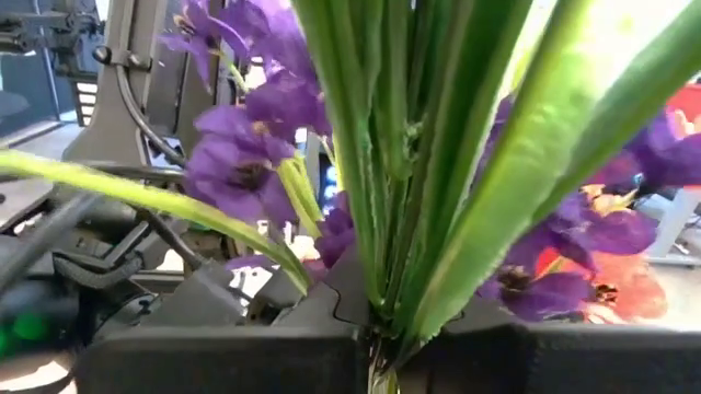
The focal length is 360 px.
Can you tell how far pixel (x=72, y=119) is from the camera? Report lengths in millimetres. -> It's 3259 mm away.
Work out how far pixel (x=69, y=359) is from the camera's viewpoint. Report lengths in millimetres. -> Maybe 195 mm.
Pixel (x=69, y=359) from pixel (x=25, y=356), distance? Report lengths in millimetres. -> Approximately 32 mm.
Find out if pixel (x=25, y=356) is farther than 100 mm from the camera -> yep
